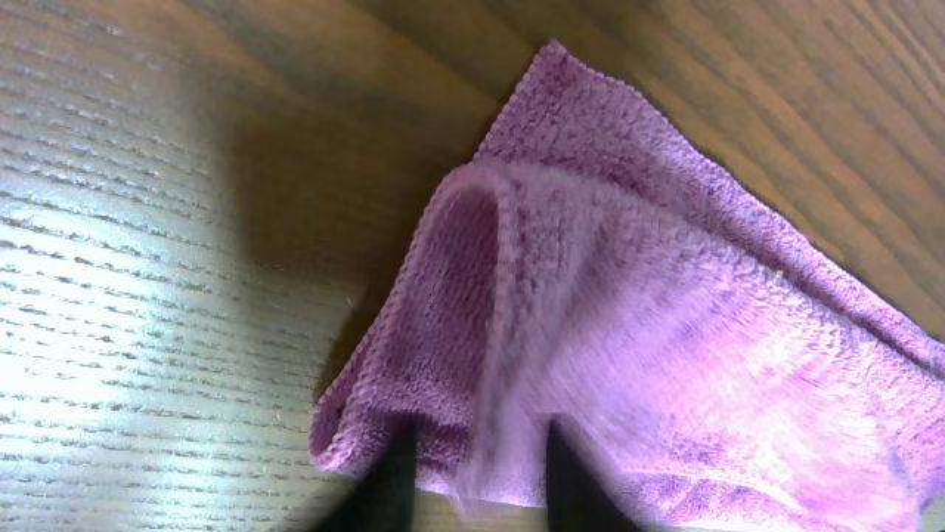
The axial distance from the jaws to the purple cloth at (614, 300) is 5 centimetres.
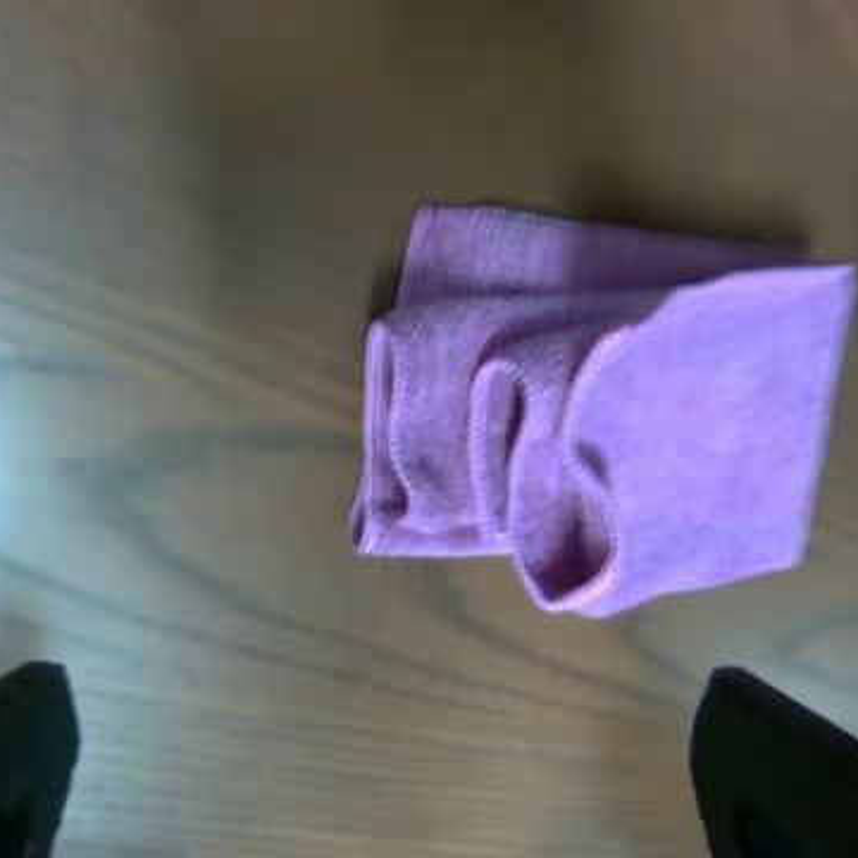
The axial distance from the jaws to the purple cloth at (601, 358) is 16 centimetres.
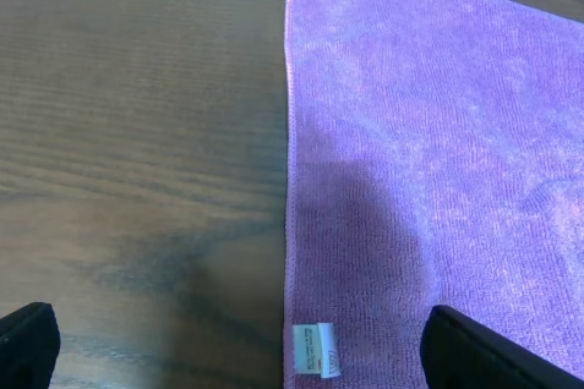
The axial distance from the jaws to the small white care label is 6 centimetres.
